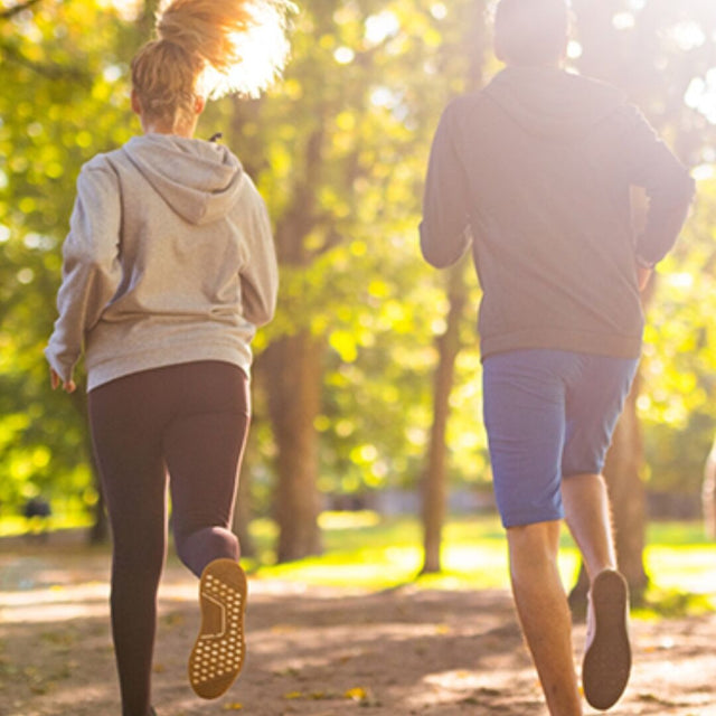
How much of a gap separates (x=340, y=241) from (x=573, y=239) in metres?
15.1

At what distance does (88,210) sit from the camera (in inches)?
148

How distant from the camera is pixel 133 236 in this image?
3.86 metres

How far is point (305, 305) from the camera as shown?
14898 millimetres

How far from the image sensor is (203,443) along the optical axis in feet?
12.3

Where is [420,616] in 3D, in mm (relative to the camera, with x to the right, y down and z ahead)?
(490, 2042, 9859)

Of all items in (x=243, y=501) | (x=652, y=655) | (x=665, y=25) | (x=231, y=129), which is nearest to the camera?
(x=652, y=655)

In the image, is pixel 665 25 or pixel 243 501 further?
pixel 243 501

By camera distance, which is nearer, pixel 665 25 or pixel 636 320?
pixel 636 320

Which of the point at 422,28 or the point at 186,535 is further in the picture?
the point at 422,28

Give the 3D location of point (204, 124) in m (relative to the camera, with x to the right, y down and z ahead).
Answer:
(-1.74, -2.64, 14.16)

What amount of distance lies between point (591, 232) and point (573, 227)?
59 mm

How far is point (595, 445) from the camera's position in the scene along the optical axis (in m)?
3.85

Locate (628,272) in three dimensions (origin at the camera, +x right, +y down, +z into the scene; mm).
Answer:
(809, -256, 3746)

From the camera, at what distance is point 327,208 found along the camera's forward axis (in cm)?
1809

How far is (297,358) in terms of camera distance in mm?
20297

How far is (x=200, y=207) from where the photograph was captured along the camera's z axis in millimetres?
3902

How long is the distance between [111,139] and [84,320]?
11.5 meters

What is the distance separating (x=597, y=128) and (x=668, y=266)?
10.1 meters

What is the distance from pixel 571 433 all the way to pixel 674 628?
5038 mm

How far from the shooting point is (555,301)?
11.8 ft

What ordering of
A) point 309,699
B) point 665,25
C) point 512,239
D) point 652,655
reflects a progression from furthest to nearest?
1. point 665,25
2. point 652,655
3. point 309,699
4. point 512,239

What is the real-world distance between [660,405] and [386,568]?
4.83 m
